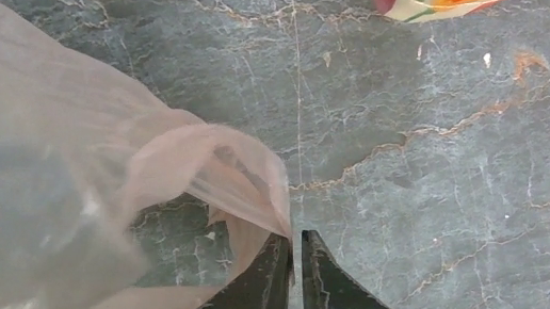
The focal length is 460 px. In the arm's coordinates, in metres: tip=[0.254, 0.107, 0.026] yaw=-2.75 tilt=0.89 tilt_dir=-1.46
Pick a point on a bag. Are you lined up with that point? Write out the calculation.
Bag: at (18, 146)
Where the gripper would land if it went straight down: (278, 231)
Offset right in the image ≈ -0.083 m
Offset up in the image ≈ 0.030 m
Image right, in the arm's axes = (cos(yaw), sin(yaw)) = (cos(-2.75), sin(-2.75)) = (-0.924, -0.382)
Image up, in the arm's axes = (-sin(yaw), cos(yaw)) = (0.382, -0.924)
Move = offset right × image right + offset up × image up = -0.083 × (-0.924, -0.382) + 0.030 × (0.382, -0.924) = (0.088, 0.004) m
Target = tip + move = (0.254, 0.107) + (0.088, 0.004) = (0.342, 0.111) m
Length of the move = √(0.088² + 0.004²) = 0.088 m
Lined up (within 0.02 m)? 0.088 ≥ 0.02, so no
